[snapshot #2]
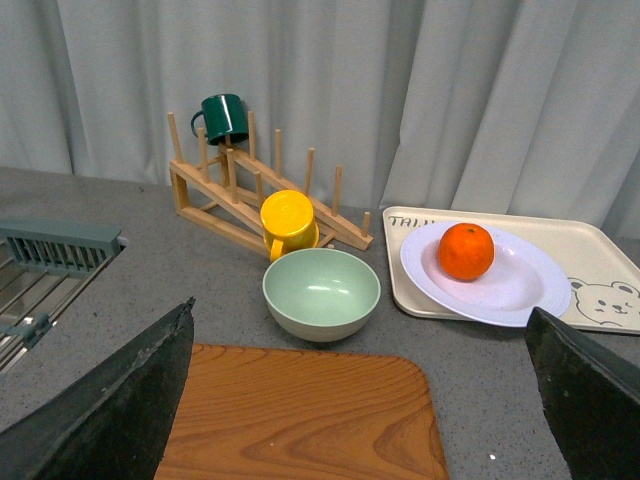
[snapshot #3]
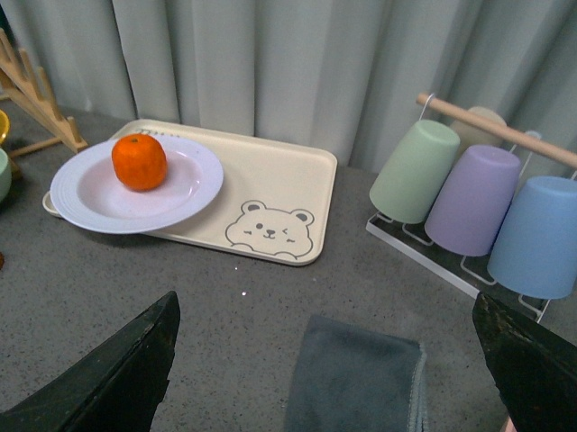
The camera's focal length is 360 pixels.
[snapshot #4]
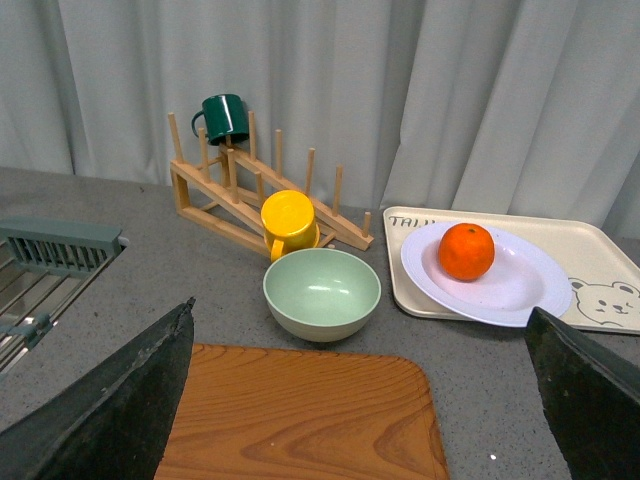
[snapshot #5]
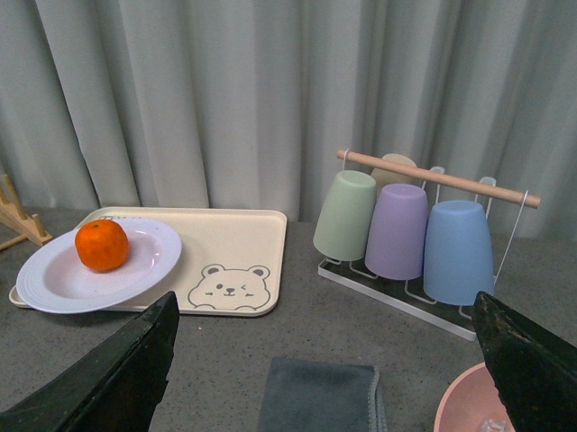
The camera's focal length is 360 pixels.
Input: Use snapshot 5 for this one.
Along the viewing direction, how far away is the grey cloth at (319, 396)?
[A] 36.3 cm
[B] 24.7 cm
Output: A
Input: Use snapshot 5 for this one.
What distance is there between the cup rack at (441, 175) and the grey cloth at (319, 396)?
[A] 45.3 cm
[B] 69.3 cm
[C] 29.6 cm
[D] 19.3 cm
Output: C
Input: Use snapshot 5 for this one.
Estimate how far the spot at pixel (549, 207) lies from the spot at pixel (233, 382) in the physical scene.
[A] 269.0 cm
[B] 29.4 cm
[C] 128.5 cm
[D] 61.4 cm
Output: D
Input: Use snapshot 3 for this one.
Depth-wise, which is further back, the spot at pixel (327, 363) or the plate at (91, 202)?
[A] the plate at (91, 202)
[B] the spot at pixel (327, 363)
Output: A
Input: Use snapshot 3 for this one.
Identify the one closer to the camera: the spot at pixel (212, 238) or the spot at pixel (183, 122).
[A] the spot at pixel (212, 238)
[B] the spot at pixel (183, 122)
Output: A
